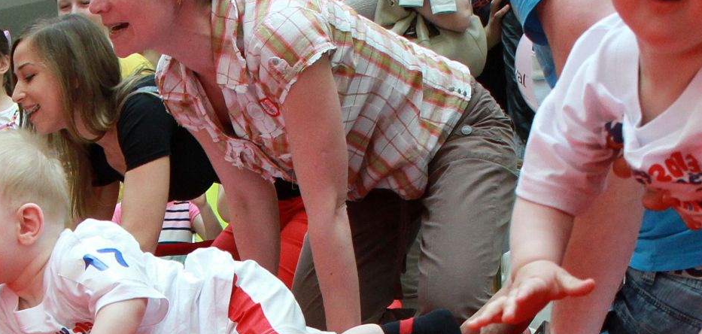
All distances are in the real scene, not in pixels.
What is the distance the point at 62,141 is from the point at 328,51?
114 cm

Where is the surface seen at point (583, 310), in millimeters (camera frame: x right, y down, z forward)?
(326, 201, 1667)

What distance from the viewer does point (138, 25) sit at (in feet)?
8.42

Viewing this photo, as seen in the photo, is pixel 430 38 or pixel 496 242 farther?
pixel 430 38

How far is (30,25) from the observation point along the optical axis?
3313 mm

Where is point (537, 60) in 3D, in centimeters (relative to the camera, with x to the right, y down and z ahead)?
(40, -23, 253)

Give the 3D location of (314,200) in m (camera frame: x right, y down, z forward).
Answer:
(-0.08, 0.07, 2.55)

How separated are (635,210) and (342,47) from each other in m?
1.16

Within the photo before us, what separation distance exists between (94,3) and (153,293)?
785 mm

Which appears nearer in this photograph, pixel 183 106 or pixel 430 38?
pixel 183 106

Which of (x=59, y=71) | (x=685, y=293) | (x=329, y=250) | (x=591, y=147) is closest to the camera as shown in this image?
(x=591, y=147)

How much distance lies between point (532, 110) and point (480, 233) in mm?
364

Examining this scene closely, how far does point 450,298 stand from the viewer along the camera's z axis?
2.79 meters

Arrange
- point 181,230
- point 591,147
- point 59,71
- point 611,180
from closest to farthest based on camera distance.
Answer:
point 591,147 → point 611,180 → point 59,71 → point 181,230

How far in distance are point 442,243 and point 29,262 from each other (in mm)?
994

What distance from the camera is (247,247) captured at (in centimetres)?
305

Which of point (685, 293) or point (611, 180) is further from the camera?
point (685, 293)

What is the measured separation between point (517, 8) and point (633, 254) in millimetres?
499

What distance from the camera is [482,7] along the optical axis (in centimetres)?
372

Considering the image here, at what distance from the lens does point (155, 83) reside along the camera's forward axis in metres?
3.26

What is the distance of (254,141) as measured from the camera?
2762mm

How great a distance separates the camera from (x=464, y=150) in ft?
9.44

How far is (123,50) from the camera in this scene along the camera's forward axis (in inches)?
105
